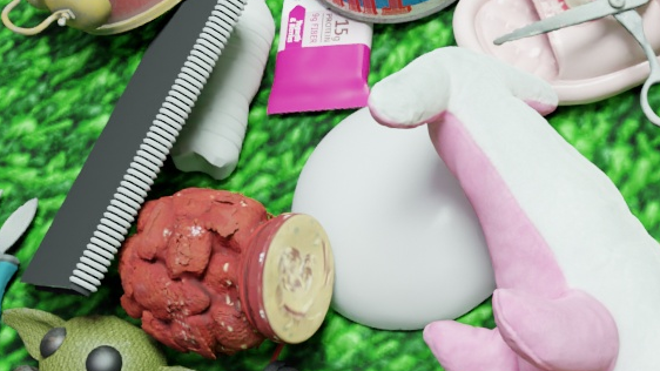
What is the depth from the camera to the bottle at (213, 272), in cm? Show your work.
Opposite edges: (118, 272), (334, 272)
Actual span parallel to the image plane ≈ 12.1 cm
Apparent span = 334 - 118 = 216 px
Focal length ≈ 1080 px
Depth = focal length · actual span / apparent span = 1080 · 12.1 / 216 = 60.5 cm
